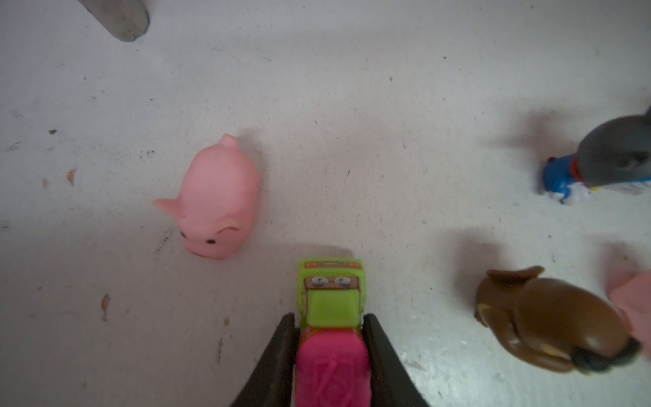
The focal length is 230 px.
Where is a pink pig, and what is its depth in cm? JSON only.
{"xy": [215, 200], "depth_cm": 9.1}
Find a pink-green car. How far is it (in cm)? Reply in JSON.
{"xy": [331, 310], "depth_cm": 8.0}
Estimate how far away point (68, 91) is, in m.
0.123
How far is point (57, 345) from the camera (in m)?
0.100
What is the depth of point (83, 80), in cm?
12.4
